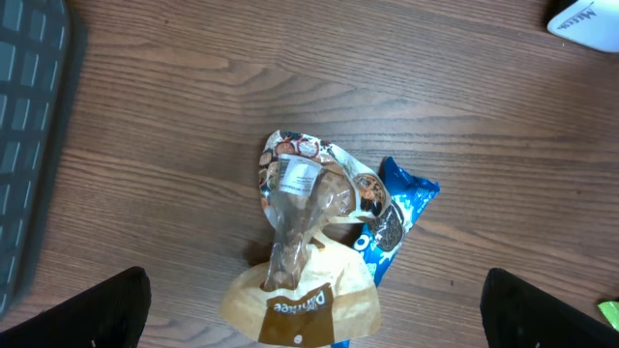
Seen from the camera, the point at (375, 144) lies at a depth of 32.6cm.
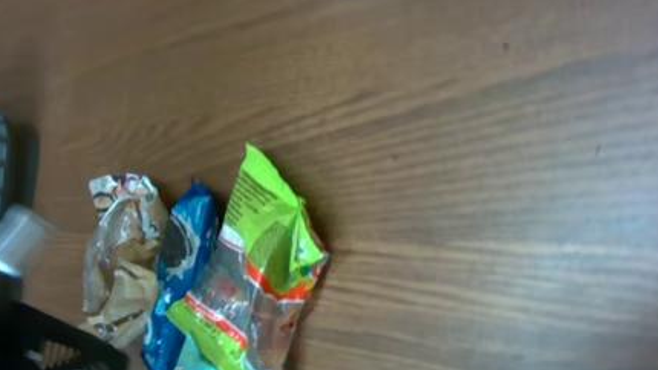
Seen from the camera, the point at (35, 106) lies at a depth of 69.8cm.
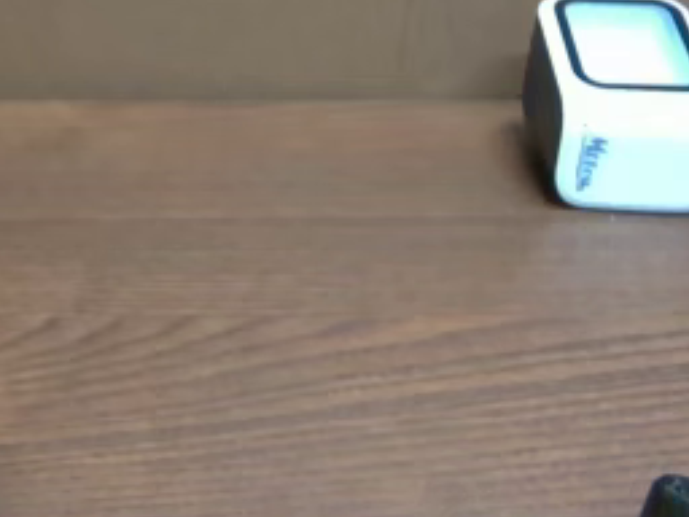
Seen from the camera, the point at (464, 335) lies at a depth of 40.8cm.
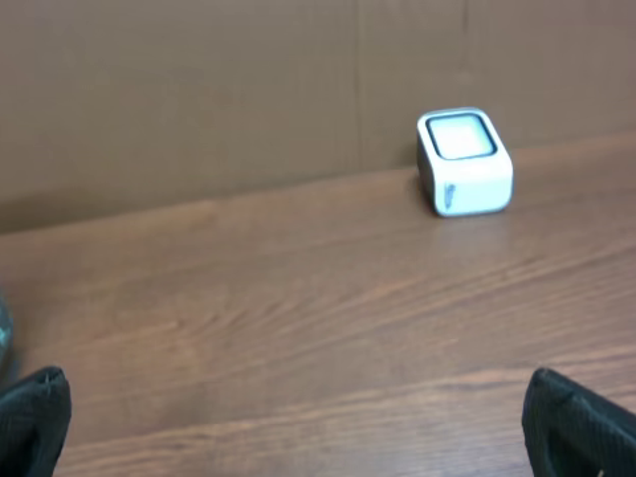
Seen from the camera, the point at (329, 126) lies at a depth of 61.5cm.
